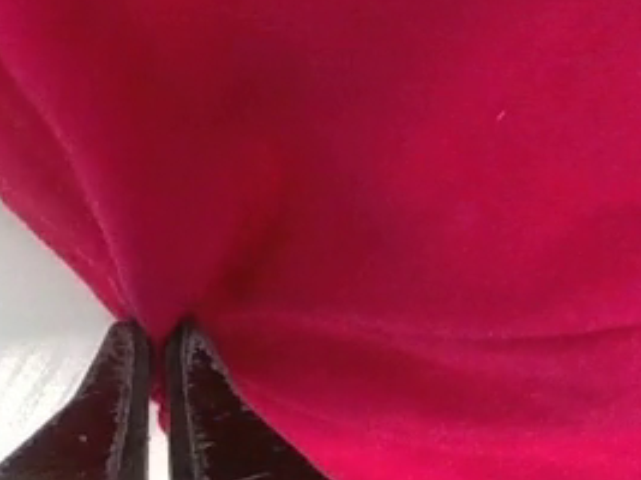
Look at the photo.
How far away from the viewer does the point at (351,92) sit? Use centimeters.
Answer:
14.2 cm
Which is the more faraway one, the point at (618,428) or the point at (241,234)?
Answer:
The point at (618,428)
Please give distance of the point at (243,375) from the point at (423,351). Use centimeters.
Answer:
2.9 cm
How far is the point at (241,234) from the point at (440,291)? Use centimeters.
Answer:
3.3 cm
I want to know how far the point at (243,375) is from the camera. Use centimeters.
Answer:
15.2 cm
Say whether the point at (423,351) is located less than 40 cm from the camera that shot this.
Answer:
Yes
Compute the depth of the point at (440,291) in camera coordinates. Use centimeters.
Answer:
15.3 cm
